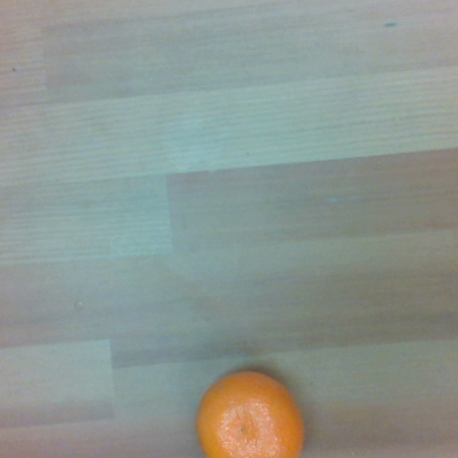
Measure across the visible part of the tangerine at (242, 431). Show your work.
Actual span ≈ 5.1 cm
Edge pixels: (203, 451), (297, 404)
Apparent span = √((297 − 203)² + (451 − 404)²) = 105 px
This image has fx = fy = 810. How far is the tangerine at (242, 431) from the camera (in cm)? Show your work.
Distance from the camera = focal length × actual span ÷ apparent span = 810 × 5.1 ÷ 105 = 39.3 cm
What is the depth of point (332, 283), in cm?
41.8
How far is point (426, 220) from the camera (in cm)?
41.8
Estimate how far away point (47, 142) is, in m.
0.425
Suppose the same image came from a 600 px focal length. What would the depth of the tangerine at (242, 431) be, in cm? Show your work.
Distance from the camera = focal length × actual span ÷ apparent span = 600 × 5.1 ÷ 105 = 29.1 cm
